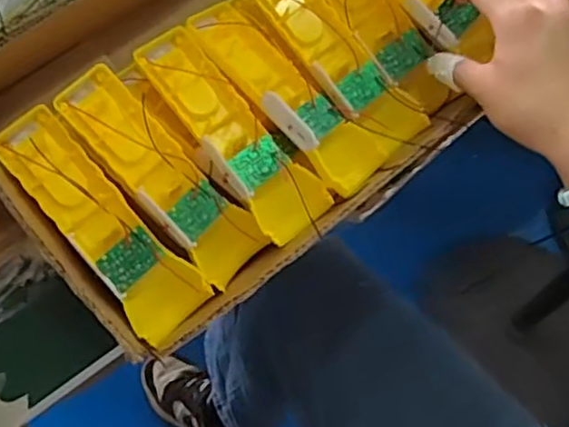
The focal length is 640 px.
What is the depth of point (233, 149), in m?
0.411
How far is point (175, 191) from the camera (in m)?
0.399
